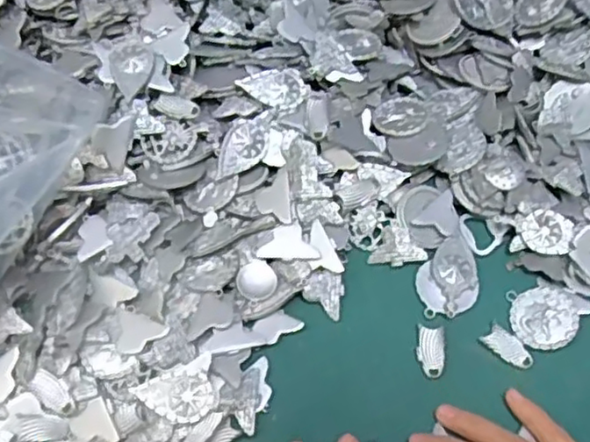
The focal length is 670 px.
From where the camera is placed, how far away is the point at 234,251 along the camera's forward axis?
408mm

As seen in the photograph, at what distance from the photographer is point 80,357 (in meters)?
0.376

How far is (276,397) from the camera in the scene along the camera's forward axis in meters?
0.372

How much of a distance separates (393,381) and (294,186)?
0.427 feet

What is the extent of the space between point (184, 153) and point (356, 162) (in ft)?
0.346

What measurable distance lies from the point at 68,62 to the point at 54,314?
0.164 m

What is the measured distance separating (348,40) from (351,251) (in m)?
0.156

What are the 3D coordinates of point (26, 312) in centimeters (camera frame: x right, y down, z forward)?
(-15.4, 5.3, 39.2)

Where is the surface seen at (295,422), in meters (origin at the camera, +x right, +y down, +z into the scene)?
(0.000, 0.110, 0.364)

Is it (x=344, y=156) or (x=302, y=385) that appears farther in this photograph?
(x=344, y=156)

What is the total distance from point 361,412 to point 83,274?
175 millimetres

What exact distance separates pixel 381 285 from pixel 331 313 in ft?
0.117

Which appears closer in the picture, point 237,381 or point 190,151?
point 237,381

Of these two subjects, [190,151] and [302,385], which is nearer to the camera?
[302,385]

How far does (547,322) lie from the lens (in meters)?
0.381

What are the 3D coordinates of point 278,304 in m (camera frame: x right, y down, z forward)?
(-0.009, 0.049, 0.392)

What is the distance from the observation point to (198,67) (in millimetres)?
432

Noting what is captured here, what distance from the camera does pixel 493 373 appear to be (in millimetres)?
373

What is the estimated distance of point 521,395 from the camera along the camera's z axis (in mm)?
360

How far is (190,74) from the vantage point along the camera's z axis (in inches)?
16.90

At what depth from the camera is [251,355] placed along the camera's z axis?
1.254 feet
